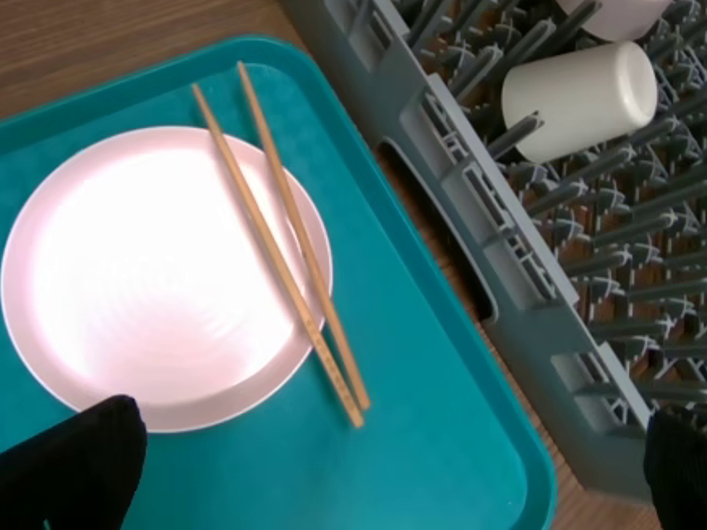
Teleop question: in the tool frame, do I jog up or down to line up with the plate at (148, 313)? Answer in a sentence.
You'd move down.
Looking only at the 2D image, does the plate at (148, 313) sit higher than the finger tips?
Yes.
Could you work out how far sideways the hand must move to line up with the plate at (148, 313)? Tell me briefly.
About 6.0in to the left, I think.
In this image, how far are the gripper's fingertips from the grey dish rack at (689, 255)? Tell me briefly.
Around 16.4in to the grey dish rack at (689, 255).
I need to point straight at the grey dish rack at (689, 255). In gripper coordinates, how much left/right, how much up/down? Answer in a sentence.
Shift 9.5in to the right and 5.1in down.
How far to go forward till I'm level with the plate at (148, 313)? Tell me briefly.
Around 7.8in forward.
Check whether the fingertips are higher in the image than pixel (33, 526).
Yes.
